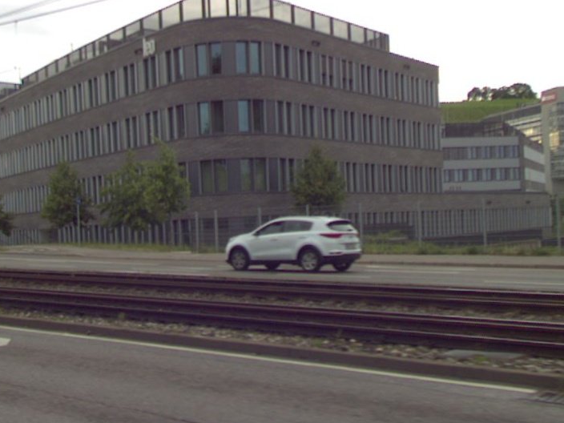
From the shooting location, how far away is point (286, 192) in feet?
166

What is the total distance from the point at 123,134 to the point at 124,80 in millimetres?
3749

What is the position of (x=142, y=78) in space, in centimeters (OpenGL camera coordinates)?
(-963, 893, -5431)

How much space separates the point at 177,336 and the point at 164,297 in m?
4.23

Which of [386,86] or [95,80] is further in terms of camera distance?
[386,86]

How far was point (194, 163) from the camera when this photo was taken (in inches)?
2007

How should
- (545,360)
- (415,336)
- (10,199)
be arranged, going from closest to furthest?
(545,360), (415,336), (10,199)

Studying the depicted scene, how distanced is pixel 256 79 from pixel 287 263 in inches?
1143

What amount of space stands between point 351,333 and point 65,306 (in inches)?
229

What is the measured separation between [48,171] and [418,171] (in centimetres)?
3120

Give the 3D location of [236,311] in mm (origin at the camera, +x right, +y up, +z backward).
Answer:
(-745, -1555, -12754)

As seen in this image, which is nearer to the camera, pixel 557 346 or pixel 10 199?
pixel 557 346

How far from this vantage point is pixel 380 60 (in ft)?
208

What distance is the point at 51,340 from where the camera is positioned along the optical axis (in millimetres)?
10709

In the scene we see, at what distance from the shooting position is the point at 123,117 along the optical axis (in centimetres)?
5630

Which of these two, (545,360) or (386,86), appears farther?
(386,86)

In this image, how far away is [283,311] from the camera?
12.2 metres

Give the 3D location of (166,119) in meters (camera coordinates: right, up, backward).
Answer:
(-7.68, 5.88, -52.28)

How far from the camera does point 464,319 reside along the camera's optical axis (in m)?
10.9

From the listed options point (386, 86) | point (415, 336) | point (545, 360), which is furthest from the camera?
point (386, 86)

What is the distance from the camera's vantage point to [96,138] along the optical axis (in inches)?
2351

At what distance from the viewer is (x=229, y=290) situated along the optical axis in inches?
634

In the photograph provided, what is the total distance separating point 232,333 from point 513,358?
372cm
